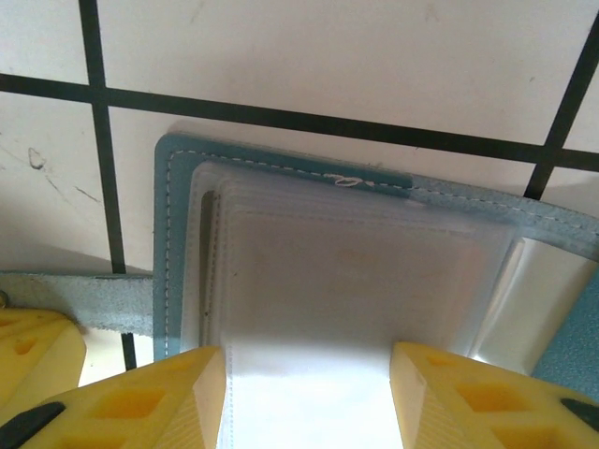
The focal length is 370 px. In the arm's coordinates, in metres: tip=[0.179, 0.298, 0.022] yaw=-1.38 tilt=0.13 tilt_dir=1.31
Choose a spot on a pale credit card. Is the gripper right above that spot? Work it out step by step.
Pale credit card: pixel (356, 290)
Spot straight below the gripper: (307, 364)
Error right in the picture ≈ 0.011 m
Error up in the picture ≈ 0.022 m
Picture right, in the arm's axes = (cos(yaw), sin(yaw)) = (cos(-1.38), sin(-1.38)) = (0.190, -0.982)
Picture up, in the arm's axes = (-sin(yaw), cos(yaw)) = (0.982, 0.190)
Move = error right × picture right + error up × picture up = 0.011 × (0.190, -0.982) + 0.022 × (0.982, 0.190) = (0.024, -0.007) m
Goal = tip + move = (0.179, 0.298) + (0.024, -0.007) = (0.203, 0.291) m
Length of the move = √(0.024² + (-0.007)²) = 0.025 m
Lined up (within 0.02 m)? 0.025 ≥ 0.02, so no
